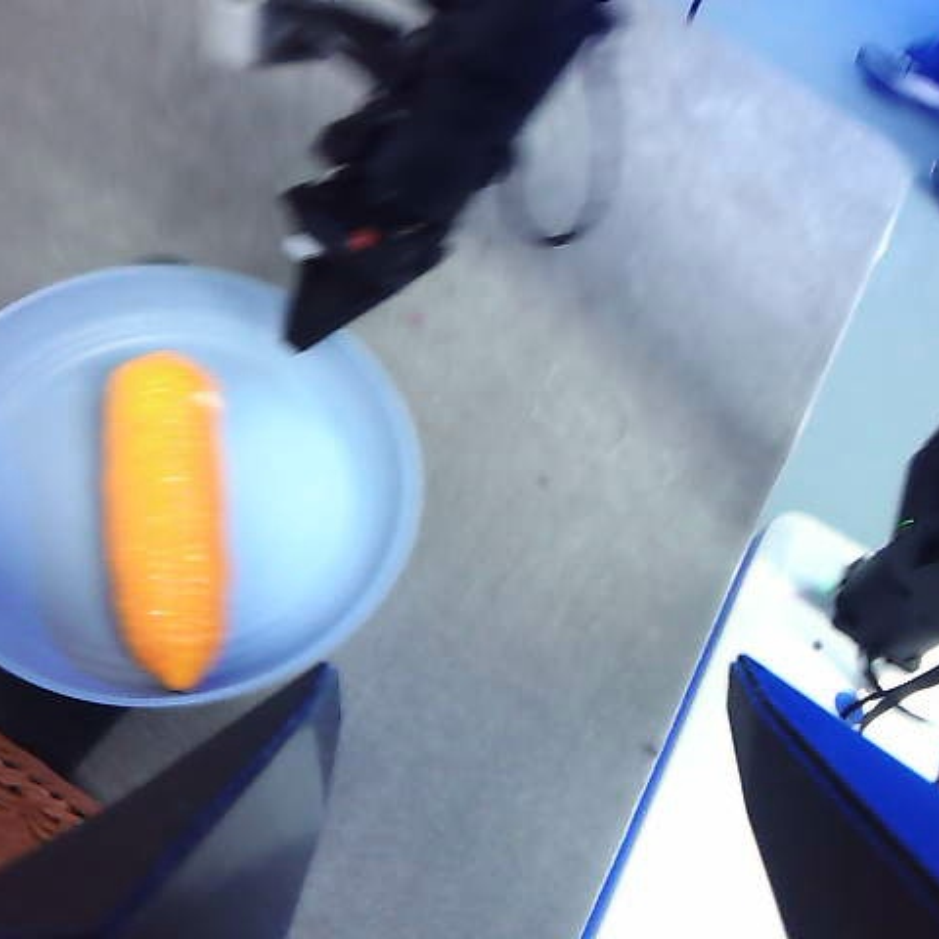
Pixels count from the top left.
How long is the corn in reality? roughly 16.6 cm
